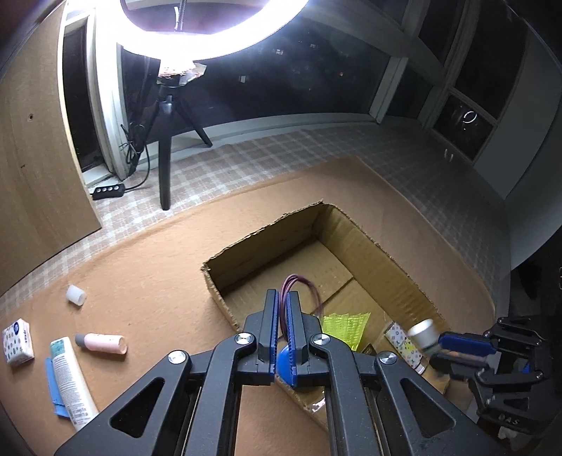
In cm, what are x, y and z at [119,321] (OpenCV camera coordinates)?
(-17.7, 9.5, 17.5)

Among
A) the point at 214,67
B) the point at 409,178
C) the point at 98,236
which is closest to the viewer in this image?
the point at 98,236

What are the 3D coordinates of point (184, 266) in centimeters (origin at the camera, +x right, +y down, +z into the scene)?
(-11.4, 3.7, 23.8)

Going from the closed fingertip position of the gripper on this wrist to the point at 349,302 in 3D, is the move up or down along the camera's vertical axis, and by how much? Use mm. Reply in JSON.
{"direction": "down", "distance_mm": 40}

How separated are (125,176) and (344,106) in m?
0.66

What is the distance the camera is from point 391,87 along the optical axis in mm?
595

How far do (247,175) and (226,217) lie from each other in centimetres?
10.8

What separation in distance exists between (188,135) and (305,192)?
0.26 metres

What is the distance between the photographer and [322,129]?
0.54m

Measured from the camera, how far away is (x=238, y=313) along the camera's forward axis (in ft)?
0.65

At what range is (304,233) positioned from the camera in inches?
10.14

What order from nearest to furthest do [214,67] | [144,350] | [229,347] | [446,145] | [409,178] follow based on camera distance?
[229,347]
[144,350]
[214,67]
[409,178]
[446,145]

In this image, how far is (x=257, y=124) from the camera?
463mm

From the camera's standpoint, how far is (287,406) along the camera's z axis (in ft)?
0.53

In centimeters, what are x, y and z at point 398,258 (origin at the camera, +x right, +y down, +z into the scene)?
(18.3, 3.6, 29.6)

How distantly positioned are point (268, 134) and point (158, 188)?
11.16 inches

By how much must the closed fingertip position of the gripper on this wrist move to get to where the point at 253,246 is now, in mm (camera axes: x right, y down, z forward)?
(-25, -24, 76)

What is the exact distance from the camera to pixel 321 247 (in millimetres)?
263

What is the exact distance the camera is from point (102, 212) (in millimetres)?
257

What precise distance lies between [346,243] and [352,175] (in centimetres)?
23.3

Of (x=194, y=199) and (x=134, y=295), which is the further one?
(x=194, y=199)

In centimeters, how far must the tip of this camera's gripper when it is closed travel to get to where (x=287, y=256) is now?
12.0

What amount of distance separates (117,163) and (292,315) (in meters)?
0.38

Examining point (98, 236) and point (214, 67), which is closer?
point (98, 236)

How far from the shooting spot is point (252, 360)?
6.4cm

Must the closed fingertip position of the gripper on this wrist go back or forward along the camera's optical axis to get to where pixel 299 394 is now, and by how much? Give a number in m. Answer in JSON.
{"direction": "forward", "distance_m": 0.029}

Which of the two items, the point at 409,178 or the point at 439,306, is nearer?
the point at 439,306
